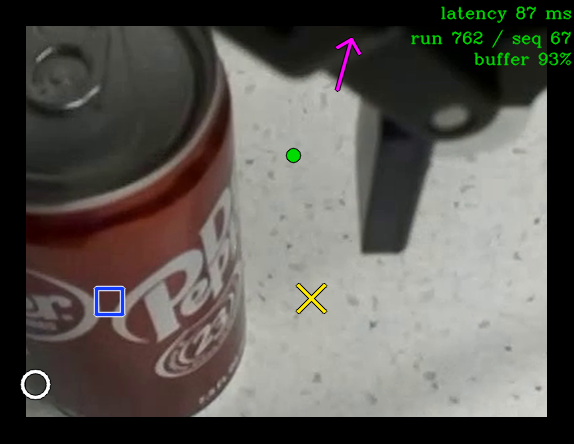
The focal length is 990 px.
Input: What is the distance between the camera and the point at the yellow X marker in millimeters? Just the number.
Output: 266
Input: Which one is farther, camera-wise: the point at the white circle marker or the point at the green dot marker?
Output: point at the green dot marker
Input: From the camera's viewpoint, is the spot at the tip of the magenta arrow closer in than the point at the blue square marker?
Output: Yes
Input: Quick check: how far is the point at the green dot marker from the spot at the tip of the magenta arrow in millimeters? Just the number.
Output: 196
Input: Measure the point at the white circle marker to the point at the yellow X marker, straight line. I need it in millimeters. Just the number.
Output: 76
